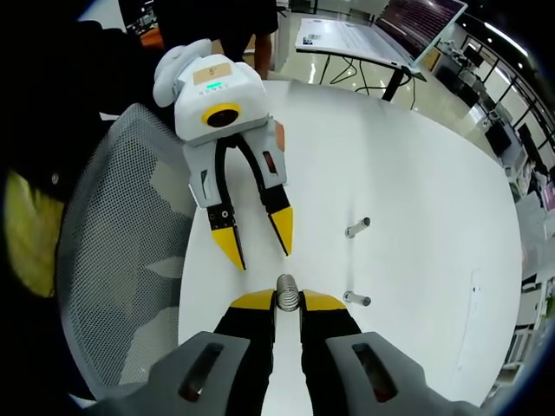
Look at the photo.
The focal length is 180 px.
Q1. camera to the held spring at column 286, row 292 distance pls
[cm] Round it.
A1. Approx. 12cm

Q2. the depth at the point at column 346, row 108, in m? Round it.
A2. Approx. 0.35m

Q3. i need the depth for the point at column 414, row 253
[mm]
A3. Approx. 246mm

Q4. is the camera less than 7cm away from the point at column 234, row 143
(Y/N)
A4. N

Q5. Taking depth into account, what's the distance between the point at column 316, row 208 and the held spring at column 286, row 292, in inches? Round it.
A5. Approx. 7in

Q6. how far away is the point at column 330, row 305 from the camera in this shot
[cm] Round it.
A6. Approx. 9cm

